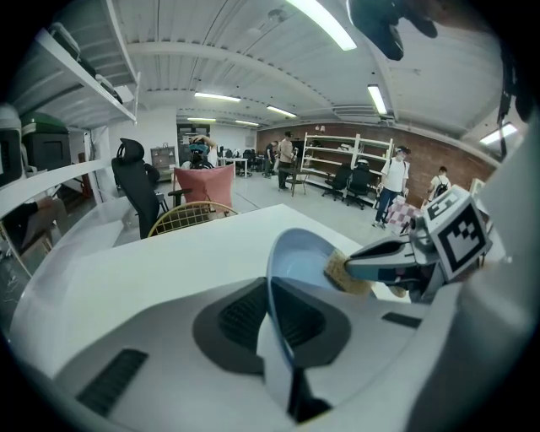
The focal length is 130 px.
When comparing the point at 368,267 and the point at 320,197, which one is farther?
the point at 320,197

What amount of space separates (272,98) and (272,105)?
0.542 m

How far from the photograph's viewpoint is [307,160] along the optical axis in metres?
4.650

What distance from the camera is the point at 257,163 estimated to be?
581.9cm

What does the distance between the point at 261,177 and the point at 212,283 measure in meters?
5.046

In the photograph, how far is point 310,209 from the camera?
2.632 metres

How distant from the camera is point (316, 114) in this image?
3765 millimetres

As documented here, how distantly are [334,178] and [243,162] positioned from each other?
3.624 metres

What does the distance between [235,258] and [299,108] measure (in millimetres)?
5300

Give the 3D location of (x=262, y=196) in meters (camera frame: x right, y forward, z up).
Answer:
(-0.144, 3.047, 0.503)

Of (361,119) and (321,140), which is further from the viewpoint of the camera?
(321,140)

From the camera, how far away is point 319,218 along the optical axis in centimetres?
233.4

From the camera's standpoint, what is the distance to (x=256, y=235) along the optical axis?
14.51 inches

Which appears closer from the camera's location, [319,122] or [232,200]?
[232,200]

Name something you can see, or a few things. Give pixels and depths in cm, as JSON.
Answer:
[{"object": "sponge", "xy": [342, 272], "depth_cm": 18.0}]

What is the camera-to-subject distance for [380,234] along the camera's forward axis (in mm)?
1982

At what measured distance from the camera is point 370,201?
10.635 ft

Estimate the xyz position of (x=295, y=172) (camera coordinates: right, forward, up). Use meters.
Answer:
(0.683, 3.105, 1.130)
